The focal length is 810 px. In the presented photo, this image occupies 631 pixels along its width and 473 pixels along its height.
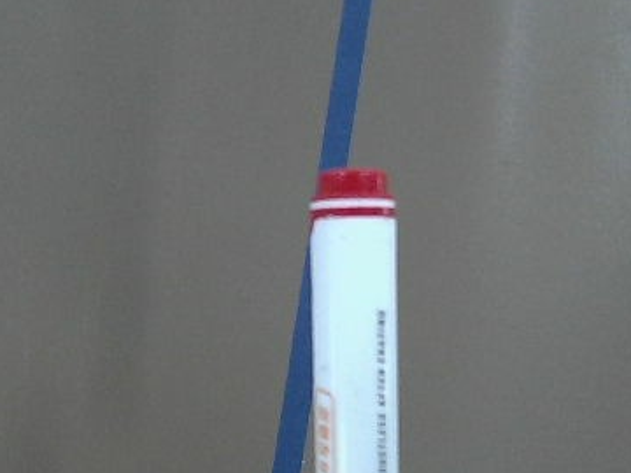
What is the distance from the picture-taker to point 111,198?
28.7 cm

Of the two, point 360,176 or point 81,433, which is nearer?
point 360,176

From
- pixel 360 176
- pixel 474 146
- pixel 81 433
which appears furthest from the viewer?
pixel 474 146

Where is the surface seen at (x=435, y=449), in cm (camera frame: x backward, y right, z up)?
(-28.6, 4.3, -7.6)

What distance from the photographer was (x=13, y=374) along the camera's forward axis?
0.28 meters

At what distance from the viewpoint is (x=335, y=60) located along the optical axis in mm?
301

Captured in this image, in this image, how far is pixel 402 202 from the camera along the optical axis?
0.971ft

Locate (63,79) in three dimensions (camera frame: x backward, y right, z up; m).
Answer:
(-0.291, -0.089, 0.055)

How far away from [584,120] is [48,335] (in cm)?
20.7

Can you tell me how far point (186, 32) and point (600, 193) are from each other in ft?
0.53

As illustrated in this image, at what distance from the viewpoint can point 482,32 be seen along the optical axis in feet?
1.00

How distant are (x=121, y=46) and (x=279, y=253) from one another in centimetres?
9.2

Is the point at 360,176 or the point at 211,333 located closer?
the point at 360,176

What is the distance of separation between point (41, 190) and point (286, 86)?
0.310 feet

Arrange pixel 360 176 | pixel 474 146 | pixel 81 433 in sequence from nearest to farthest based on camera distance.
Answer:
pixel 360 176, pixel 81 433, pixel 474 146

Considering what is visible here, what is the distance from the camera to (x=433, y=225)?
29.5 cm

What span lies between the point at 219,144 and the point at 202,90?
0.02 metres

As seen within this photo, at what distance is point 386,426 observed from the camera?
130 millimetres

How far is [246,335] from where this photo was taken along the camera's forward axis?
11.23 inches

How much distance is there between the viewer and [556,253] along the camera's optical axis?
0.30 metres

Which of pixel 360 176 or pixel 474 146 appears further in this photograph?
pixel 474 146

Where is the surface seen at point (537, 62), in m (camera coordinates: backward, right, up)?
(-0.304, 0.081, 0.063)

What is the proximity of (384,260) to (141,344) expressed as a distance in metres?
0.17
